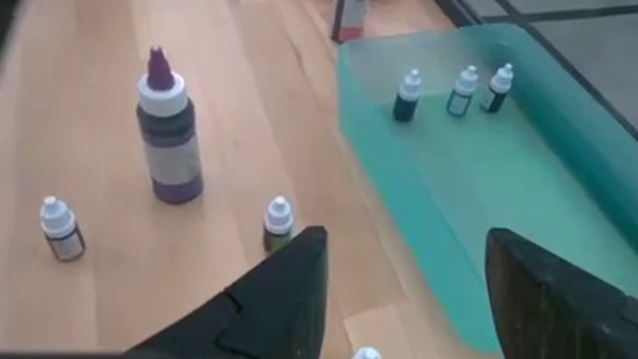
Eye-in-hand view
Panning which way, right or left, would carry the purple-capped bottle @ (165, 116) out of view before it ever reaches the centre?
right
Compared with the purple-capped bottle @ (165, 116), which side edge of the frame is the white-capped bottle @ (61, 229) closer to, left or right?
left
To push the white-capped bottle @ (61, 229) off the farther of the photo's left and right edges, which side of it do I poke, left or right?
left
